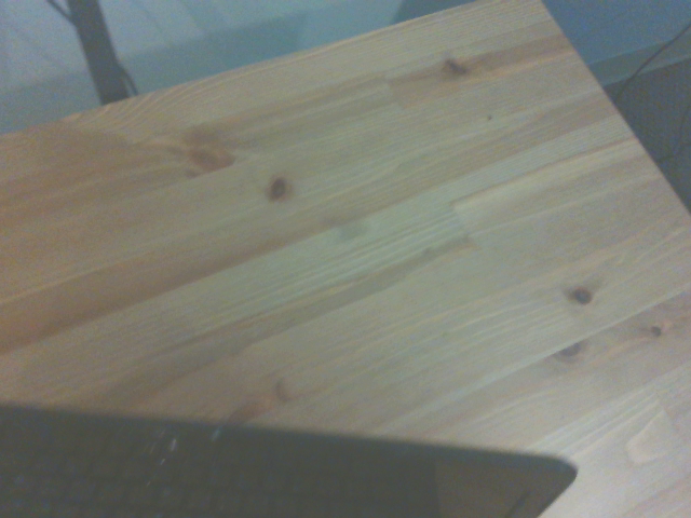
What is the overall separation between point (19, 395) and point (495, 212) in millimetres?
366

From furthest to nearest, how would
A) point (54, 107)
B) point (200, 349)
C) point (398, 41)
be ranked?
point (54, 107) > point (398, 41) > point (200, 349)

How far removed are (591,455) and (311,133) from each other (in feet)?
1.048

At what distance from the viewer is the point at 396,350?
1.522ft

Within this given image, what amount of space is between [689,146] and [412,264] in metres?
1.311

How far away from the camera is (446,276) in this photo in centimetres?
49.3

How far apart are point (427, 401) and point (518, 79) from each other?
30.8 cm

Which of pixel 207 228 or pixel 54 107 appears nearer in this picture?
pixel 207 228

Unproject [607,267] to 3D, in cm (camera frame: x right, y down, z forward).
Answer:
(20.6, 0.0, 51.3)

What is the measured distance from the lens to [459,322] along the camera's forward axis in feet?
1.570

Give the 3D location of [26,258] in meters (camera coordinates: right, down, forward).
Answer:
(-0.221, -0.006, 0.462)

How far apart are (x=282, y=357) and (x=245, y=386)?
3.2cm

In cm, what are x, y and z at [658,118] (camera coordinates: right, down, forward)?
(74.5, -35.2, 155.6)

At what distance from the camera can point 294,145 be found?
1.732 feet

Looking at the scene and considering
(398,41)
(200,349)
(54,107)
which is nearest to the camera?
(200,349)

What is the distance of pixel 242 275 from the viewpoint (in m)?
0.475

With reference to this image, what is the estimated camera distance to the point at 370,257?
49.3cm

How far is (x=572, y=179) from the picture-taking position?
544mm

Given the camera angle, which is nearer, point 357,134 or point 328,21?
point 357,134

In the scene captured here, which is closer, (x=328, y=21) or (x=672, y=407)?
(x=672, y=407)

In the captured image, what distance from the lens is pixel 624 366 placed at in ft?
1.572

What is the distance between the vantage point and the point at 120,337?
0.446m

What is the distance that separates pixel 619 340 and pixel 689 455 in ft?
0.296
